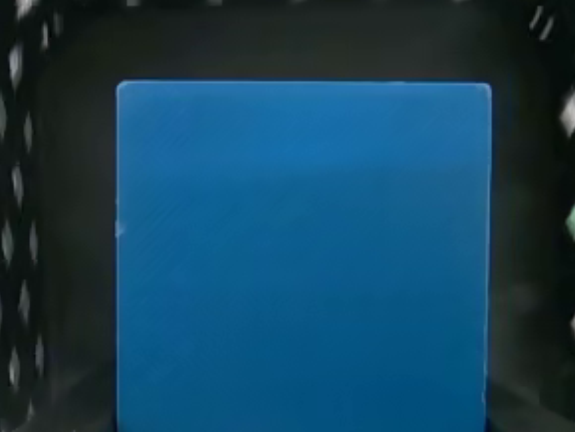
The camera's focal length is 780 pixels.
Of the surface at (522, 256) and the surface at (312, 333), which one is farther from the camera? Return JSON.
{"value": "surface at (522, 256)"}

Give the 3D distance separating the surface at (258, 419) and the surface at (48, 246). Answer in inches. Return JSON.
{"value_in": 4.2}

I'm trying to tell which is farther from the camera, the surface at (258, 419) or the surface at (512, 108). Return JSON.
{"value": "surface at (512, 108)"}

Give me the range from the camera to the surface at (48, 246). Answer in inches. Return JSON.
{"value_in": 7.0}

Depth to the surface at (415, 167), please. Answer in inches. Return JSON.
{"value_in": 3.4}

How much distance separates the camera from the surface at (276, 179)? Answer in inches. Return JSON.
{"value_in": 3.4}

